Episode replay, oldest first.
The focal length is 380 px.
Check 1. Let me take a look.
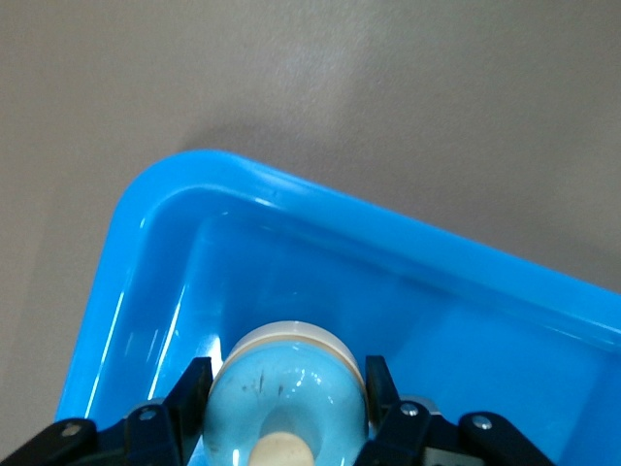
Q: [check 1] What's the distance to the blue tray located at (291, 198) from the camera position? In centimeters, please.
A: 13.0
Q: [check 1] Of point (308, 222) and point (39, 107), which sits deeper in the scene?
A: point (39, 107)
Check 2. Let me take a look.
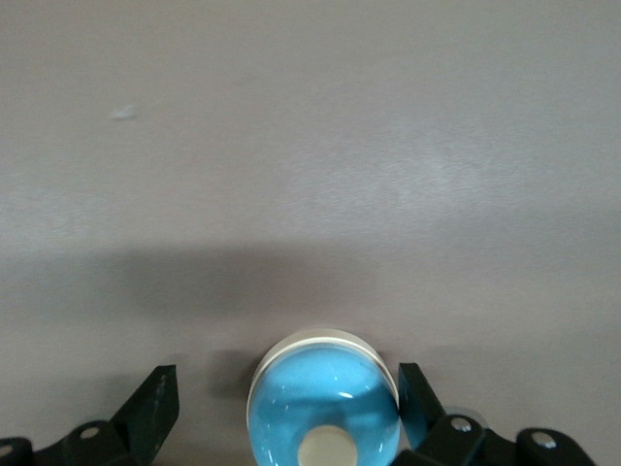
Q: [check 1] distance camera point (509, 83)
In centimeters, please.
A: 15.6
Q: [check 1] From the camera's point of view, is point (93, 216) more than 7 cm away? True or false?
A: True
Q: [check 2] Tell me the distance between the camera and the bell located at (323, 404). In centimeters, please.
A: 12.6
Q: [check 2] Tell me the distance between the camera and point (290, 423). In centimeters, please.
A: 12.7
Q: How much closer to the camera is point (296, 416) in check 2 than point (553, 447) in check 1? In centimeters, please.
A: 5.1
